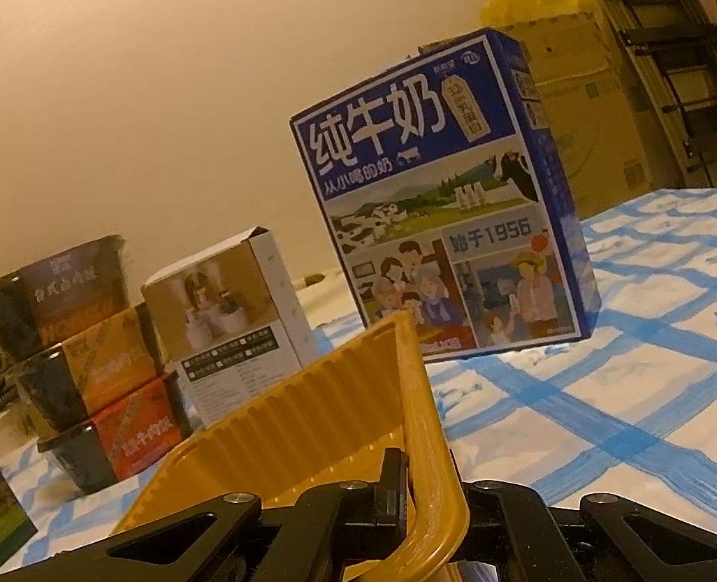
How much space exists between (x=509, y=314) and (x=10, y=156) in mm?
1394

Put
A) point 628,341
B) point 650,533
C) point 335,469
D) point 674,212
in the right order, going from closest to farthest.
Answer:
point 650,533, point 335,469, point 628,341, point 674,212

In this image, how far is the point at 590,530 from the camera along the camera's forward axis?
0.077 m

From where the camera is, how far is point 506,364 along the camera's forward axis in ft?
1.451

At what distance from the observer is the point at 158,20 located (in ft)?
4.077

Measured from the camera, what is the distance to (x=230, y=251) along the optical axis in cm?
52.5

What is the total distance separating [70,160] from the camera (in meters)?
1.230

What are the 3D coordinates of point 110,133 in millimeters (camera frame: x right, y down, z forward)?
(-671, -428, 1247)

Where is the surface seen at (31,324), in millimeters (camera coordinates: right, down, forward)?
(-353, 27, 481)

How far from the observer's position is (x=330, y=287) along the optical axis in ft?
3.987

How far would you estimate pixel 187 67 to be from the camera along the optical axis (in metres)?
1.272

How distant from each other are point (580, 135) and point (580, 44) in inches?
7.67

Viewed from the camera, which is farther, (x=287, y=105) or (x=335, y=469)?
(x=287, y=105)

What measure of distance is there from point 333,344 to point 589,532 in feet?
2.133

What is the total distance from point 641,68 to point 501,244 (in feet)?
4.133

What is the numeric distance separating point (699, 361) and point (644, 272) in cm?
24.6

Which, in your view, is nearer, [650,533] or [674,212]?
[650,533]

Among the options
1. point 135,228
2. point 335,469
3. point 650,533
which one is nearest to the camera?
point 650,533

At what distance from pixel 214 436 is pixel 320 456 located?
7.5cm

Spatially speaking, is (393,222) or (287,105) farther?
(287,105)

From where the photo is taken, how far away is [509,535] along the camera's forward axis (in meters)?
0.075

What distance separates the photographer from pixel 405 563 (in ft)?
0.268

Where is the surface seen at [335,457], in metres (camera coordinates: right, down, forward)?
(-0.016, 0.110, 0.335)
